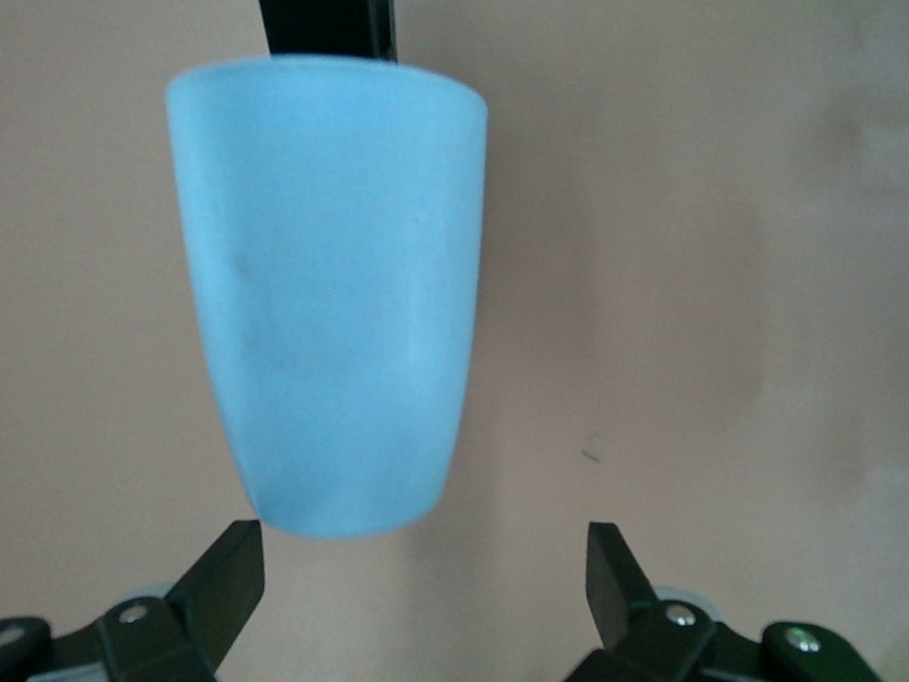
tip-to-light-blue cup offset - 1.0 inches left, then 4.4 inches up, then 0.1 inches forward.
